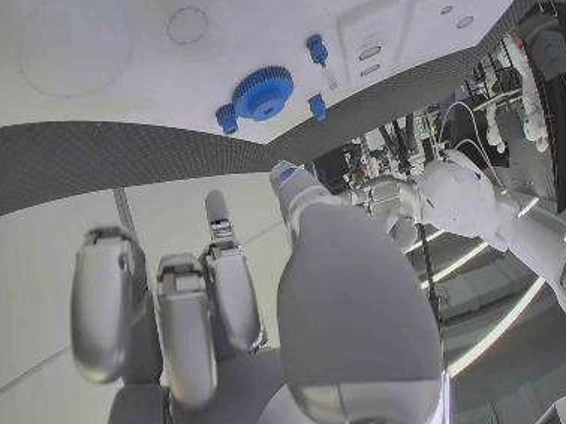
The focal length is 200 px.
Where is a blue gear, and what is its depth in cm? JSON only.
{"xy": [259, 96], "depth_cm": 17.3}
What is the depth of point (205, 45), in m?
0.11
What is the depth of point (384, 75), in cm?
23.1
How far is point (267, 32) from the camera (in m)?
0.12
